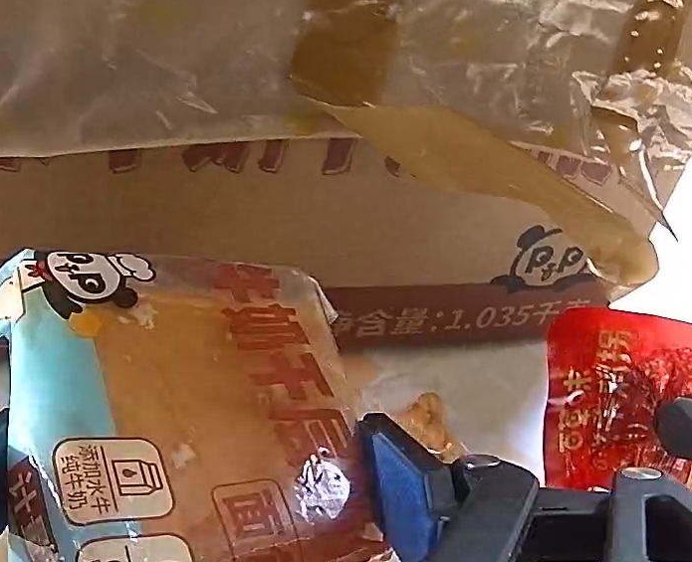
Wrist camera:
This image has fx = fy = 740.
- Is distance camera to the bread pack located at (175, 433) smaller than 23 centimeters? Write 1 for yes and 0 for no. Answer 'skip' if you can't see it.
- 1
